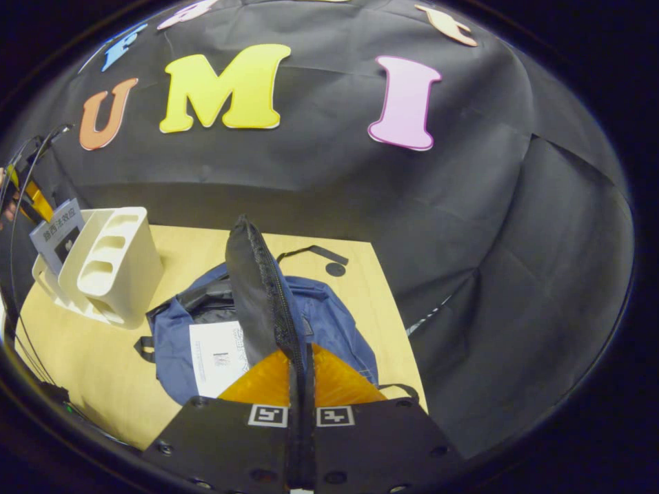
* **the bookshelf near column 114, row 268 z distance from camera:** 10.1 in
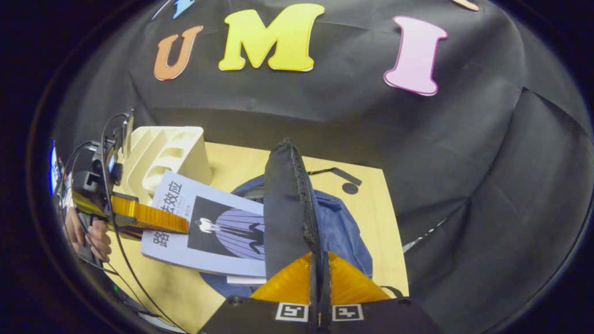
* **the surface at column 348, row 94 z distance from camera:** 20.4 in
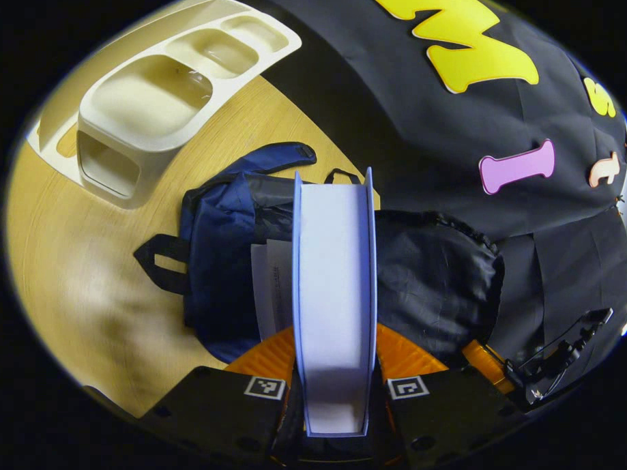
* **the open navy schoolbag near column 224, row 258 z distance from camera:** 9.1 in
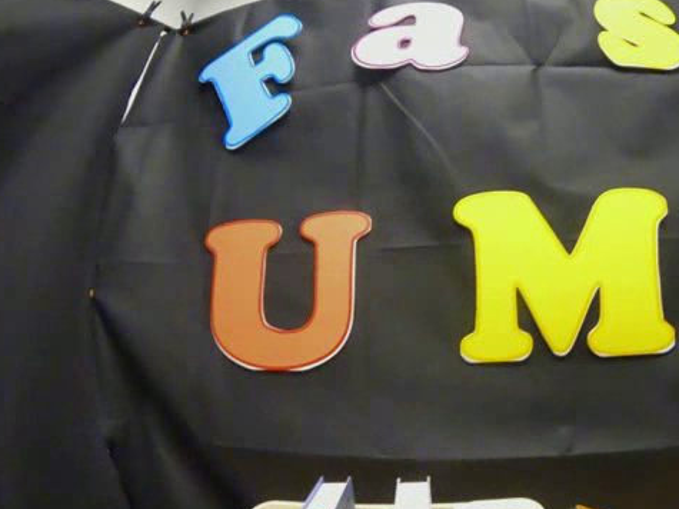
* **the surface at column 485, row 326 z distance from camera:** 24.6 in
